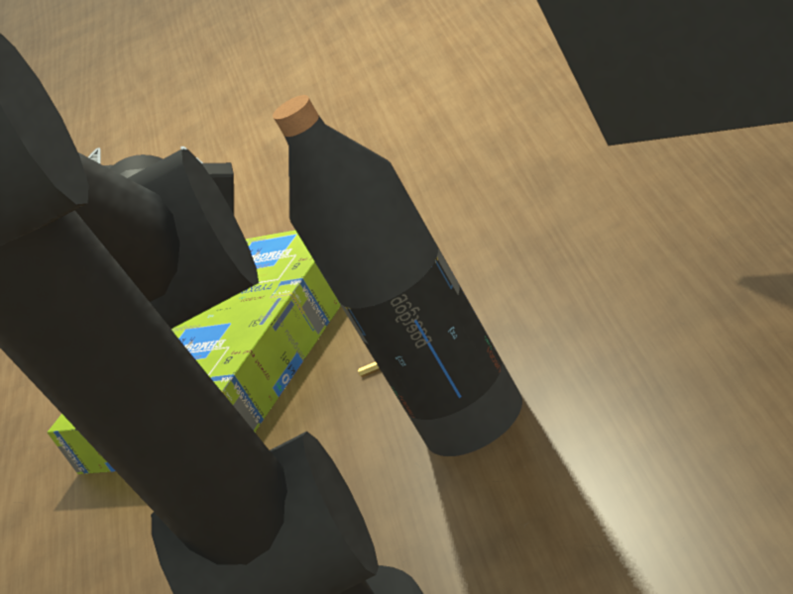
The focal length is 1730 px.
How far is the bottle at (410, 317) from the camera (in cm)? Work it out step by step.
Actual span ≈ 31.7 cm
Opposite edges: (288, 100), (483, 446)
Apparent span = sqrt((483 - 288)^2 + (446 - 100)^2) = 397 px
Depth = focal length * actual span / apparent span = 1730 * 31.7 / 397 = 138.1 cm
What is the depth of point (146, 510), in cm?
153.6
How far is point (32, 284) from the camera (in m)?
0.916
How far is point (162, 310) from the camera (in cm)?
115.2
